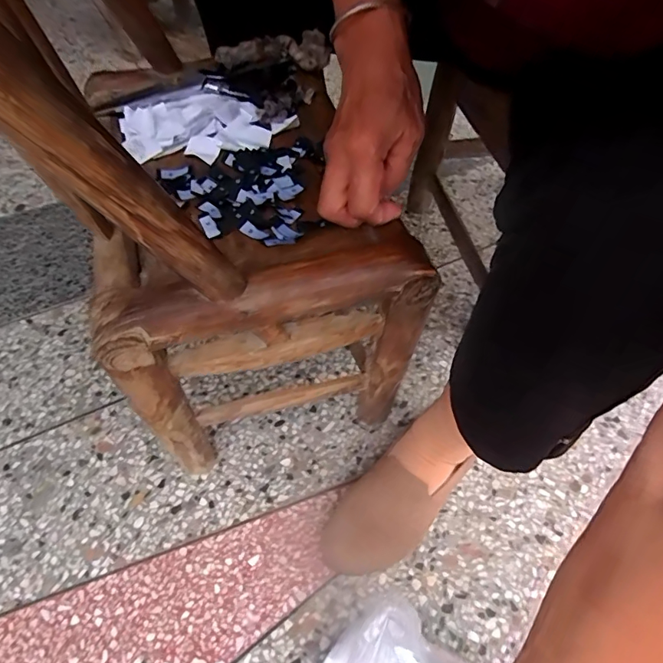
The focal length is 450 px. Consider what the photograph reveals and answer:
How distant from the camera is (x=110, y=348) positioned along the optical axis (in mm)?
297

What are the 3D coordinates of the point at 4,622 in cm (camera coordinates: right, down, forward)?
(-33.1, 29.5, 44.5)

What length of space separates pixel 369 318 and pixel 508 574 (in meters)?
0.341

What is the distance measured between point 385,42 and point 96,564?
56.9cm

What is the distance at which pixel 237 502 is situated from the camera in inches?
21.00

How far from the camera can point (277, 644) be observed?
0.454 meters

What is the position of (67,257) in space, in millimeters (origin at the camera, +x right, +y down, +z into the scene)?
(-444, -125, 751)

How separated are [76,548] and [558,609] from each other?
0.479 m

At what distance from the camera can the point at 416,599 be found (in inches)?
19.12

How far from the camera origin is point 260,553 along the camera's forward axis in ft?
1.650

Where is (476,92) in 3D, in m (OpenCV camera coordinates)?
(0.187, -0.310, 0.599)

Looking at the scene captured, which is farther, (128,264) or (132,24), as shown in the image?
(132,24)

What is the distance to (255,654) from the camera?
44.8cm

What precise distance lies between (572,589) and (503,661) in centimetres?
27.5

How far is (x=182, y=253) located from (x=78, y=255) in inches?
23.75

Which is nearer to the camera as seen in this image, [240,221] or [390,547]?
[240,221]

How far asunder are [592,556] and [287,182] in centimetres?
36.1

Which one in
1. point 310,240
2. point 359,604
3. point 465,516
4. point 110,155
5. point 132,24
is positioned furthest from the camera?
point 465,516

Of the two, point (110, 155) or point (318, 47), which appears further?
point (318, 47)

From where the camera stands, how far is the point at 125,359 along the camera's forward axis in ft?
1.016

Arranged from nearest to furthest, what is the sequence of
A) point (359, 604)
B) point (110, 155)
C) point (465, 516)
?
point (110, 155) < point (359, 604) < point (465, 516)

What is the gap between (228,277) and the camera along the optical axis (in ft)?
0.973

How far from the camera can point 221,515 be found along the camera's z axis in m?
0.523
